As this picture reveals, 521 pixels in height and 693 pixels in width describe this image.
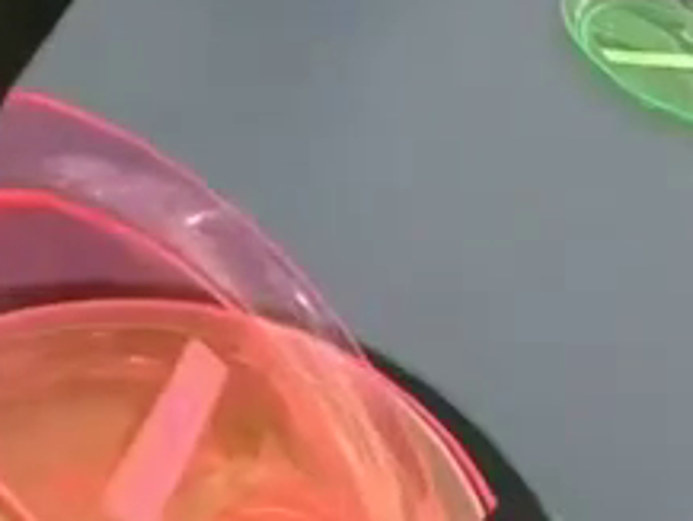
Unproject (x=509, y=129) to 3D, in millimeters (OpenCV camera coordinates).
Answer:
(80, -63, 503)

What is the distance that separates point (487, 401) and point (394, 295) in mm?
58

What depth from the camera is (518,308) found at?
0.415 m

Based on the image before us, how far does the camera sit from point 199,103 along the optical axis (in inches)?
18.21

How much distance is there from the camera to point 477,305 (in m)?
0.412

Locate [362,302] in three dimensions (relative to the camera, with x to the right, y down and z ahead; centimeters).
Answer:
(0.7, 1.6, 39.9)

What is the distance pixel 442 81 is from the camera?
51.8 centimetres

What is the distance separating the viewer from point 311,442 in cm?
30.6

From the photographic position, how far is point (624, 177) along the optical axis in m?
0.497

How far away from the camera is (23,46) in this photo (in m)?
0.237

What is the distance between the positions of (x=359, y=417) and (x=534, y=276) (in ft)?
0.476

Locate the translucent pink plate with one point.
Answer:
[100, 388]

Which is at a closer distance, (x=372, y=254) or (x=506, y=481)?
(x=506, y=481)

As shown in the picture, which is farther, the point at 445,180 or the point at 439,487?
the point at 445,180

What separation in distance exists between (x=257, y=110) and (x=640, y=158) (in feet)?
0.622

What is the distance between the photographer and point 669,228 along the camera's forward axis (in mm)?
476

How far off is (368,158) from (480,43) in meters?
0.130

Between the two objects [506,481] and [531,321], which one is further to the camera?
[531,321]
